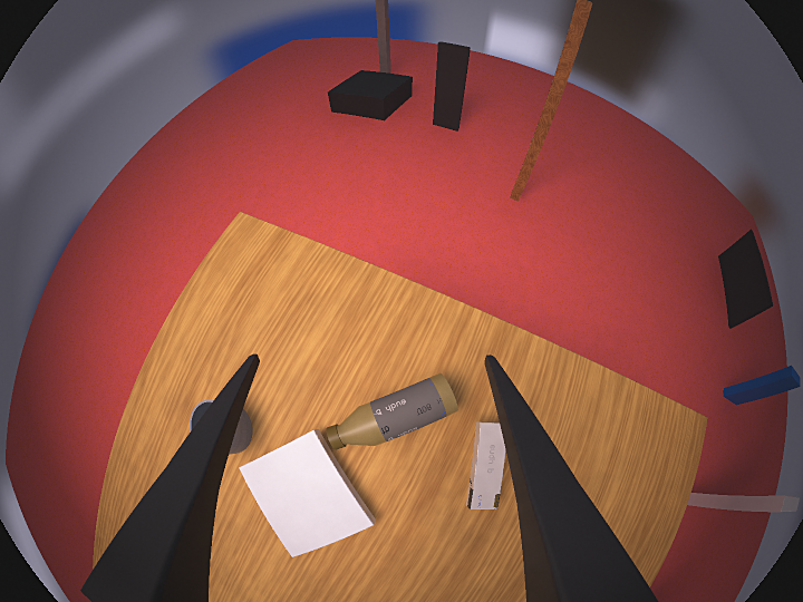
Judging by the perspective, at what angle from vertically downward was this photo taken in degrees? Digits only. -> 23
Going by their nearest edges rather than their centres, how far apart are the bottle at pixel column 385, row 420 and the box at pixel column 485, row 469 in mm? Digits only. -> 33
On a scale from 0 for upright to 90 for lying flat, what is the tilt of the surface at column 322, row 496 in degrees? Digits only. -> 90
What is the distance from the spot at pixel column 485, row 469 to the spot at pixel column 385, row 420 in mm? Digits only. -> 141
